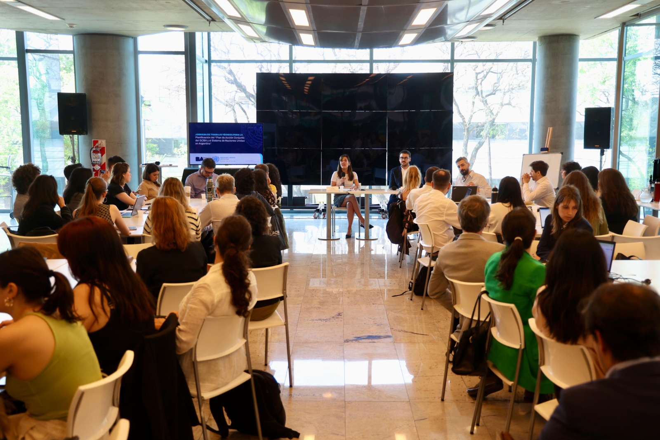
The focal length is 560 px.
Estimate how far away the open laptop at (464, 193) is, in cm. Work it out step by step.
Endpoints: (451, 193), (477, 193)
Physical size ≈ 35.5 cm
Size in the image = 477 - 451 = 26 px
Distance from the camera = focal length * physical size / size in the image = 560 * 35.5 / 26 = 764.6 cm
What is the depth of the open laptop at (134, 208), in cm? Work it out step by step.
Endpoints: (122, 216), (146, 197)
Physical size ≈ 36.1 cm
Size in the image = sqrt((146 - 122)^2 + (216 - 197)^2) = 31 px
Distance from the camera = focal length * physical size / size in the image = 560 * 36.1 / 31 = 652.1 cm
